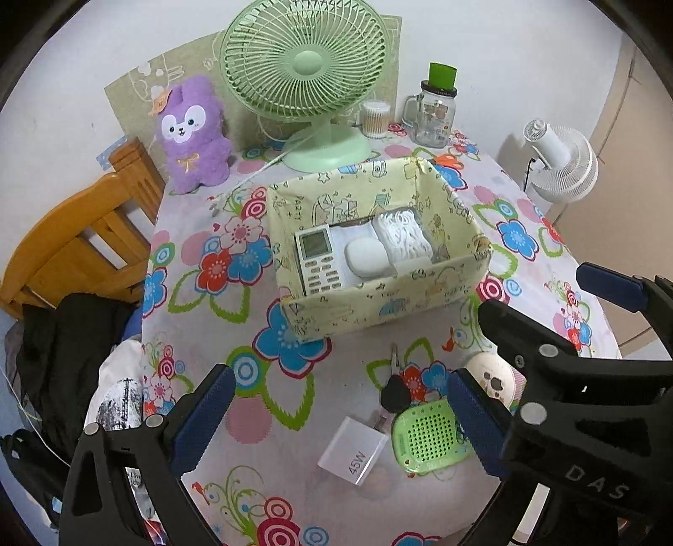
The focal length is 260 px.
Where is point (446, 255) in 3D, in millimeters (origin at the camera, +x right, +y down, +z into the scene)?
(125, -45, 281)

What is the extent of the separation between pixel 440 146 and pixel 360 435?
0.530 metres

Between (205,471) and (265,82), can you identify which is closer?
(205,471)

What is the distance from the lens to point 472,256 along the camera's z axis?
0.202m

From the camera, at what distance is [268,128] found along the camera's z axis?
45.4cm

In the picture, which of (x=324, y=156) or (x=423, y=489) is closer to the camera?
(x=423, y=489)

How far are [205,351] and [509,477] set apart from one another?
1.003 ft

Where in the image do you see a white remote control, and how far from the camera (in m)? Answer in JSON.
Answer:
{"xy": [316, 265], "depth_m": 0.288}

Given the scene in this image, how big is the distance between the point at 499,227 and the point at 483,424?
377 mm

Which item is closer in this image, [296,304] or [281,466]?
[296,304]

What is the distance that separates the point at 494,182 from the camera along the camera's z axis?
15.88 inches

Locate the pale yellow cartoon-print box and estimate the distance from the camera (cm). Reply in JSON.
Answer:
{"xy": [378, 304], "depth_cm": 22.2}

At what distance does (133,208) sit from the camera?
1.500ft

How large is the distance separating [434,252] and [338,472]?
0.264 meters

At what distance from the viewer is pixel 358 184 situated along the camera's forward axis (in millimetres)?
282

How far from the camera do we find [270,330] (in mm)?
283

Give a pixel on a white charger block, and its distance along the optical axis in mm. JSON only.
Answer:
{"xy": [352, 451], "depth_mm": 200}

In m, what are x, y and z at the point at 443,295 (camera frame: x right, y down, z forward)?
(0.107, 0.003, 0.250)

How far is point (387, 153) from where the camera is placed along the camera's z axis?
0.440m

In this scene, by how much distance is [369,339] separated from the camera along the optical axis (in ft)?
0.903
